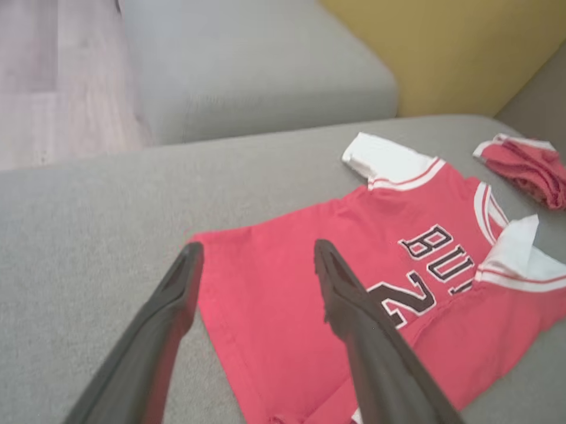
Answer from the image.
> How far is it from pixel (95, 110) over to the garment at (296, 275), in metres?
Approx. 0.989 m.
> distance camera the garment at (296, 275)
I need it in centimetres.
Approx. 27.7 cm.
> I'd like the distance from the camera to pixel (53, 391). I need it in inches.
Approx. 7.1 in.
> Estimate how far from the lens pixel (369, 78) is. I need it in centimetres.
Approx. 70.1 cm.
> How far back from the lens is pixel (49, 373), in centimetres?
Approx. 18.7 cm.
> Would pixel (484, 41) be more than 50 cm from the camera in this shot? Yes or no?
Yes.
